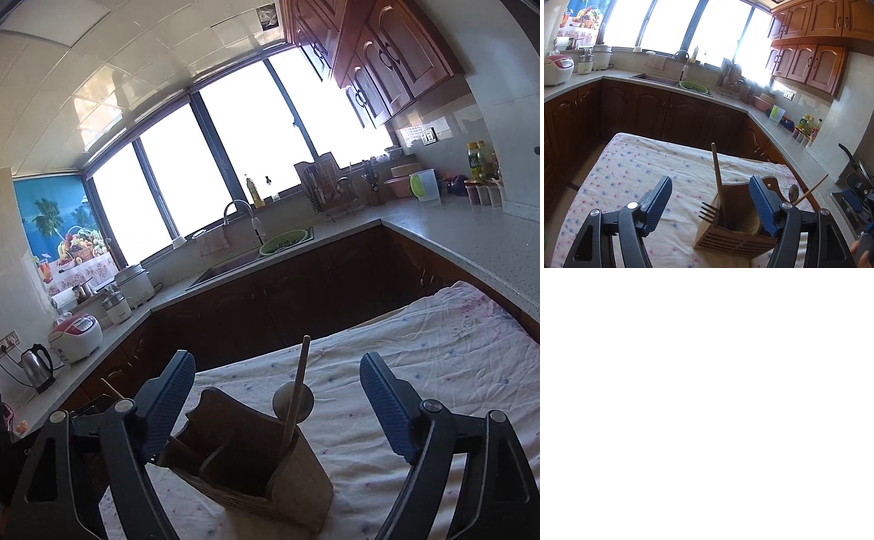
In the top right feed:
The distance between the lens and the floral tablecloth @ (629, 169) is 0.34 m.
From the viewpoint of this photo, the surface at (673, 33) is 1.49 m away.
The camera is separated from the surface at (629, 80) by 1.04 m.
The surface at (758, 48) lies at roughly 1.67 m from the camera.
